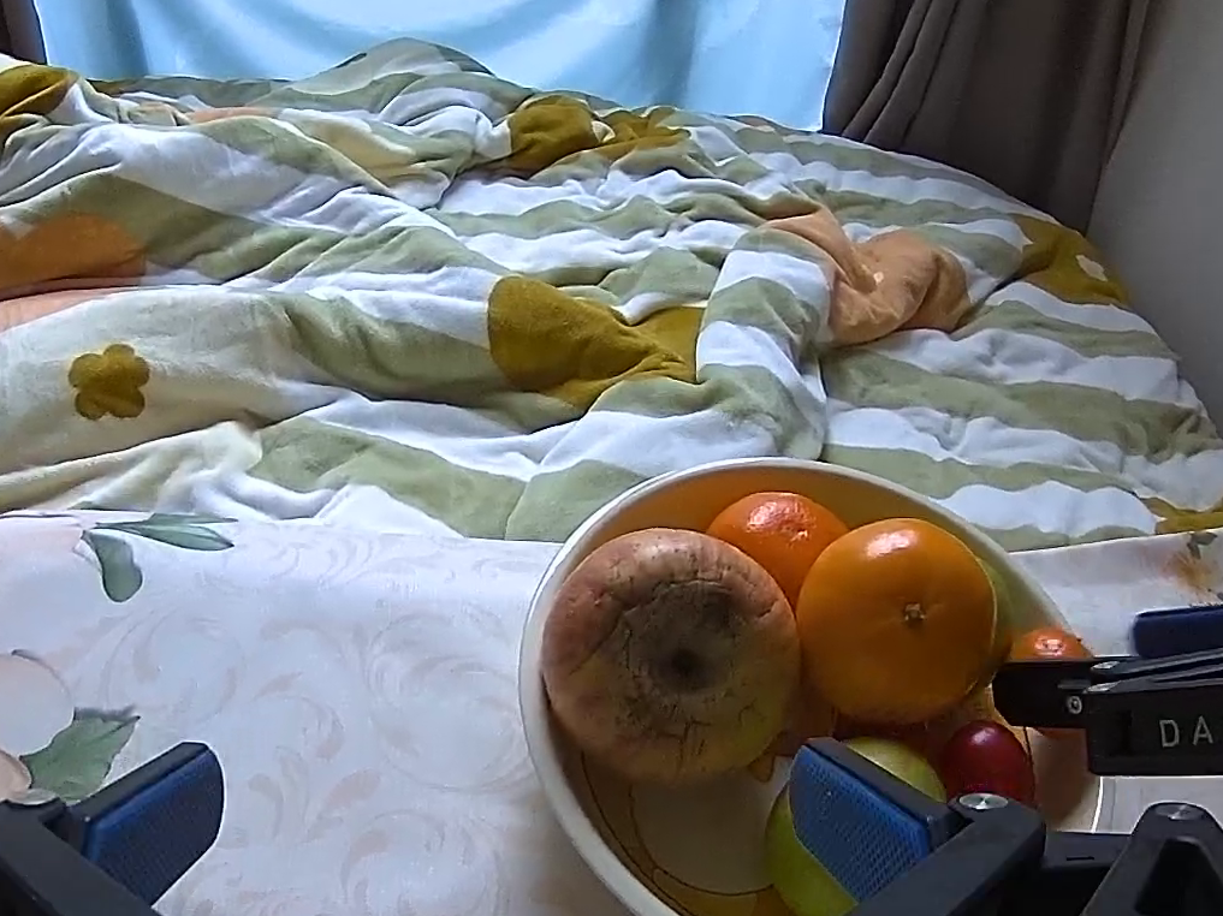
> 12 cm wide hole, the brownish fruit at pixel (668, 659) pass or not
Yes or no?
Yes
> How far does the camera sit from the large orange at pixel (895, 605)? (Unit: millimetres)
217 mm
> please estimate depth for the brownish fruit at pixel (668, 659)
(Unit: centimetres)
22.3 cm
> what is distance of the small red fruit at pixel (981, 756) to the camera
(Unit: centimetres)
24.2 cm
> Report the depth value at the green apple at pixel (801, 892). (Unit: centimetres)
21.4 cm
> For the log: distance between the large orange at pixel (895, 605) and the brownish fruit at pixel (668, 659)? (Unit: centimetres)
6.2 cm
